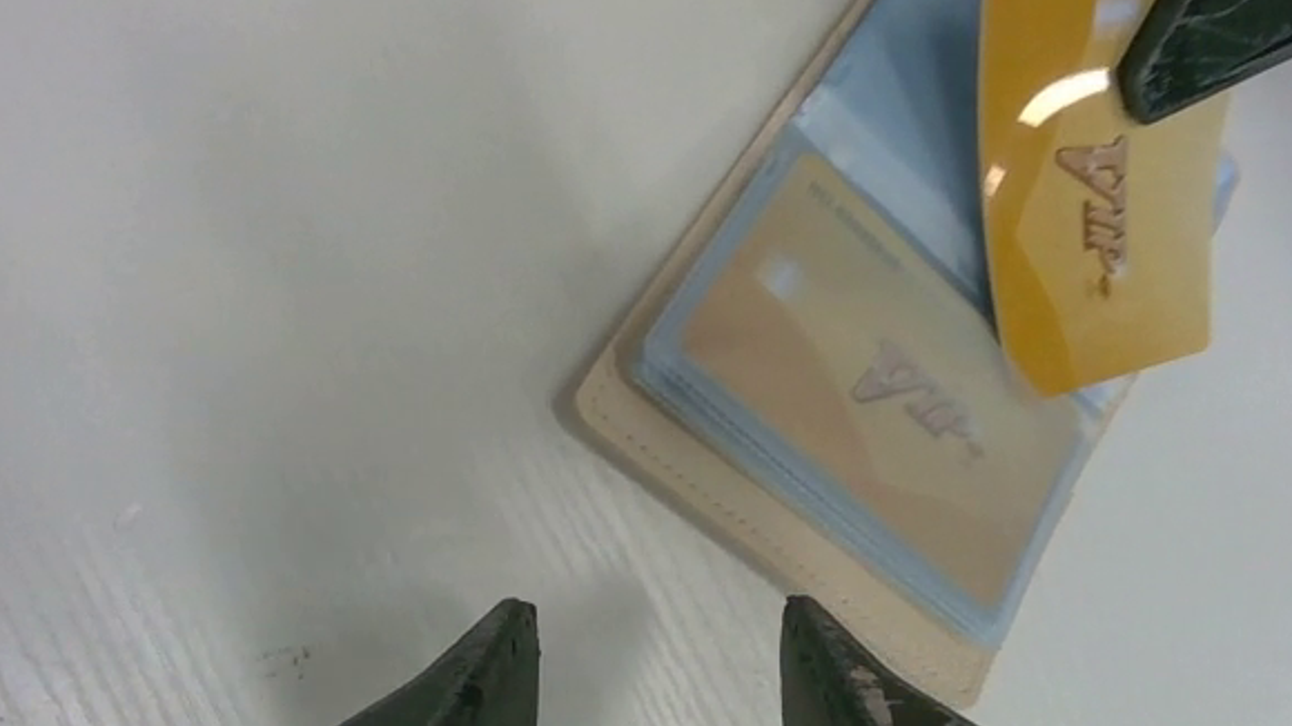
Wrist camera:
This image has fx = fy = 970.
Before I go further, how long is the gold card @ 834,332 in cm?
approx. 8.6 centimetres
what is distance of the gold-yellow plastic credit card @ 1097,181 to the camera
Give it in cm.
approx. 19.4 centimetres
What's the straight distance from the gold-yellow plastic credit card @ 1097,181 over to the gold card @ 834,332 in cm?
approx. 6.3 centimetres
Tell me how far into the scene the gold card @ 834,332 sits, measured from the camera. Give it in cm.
approx. 18.8 centimetres
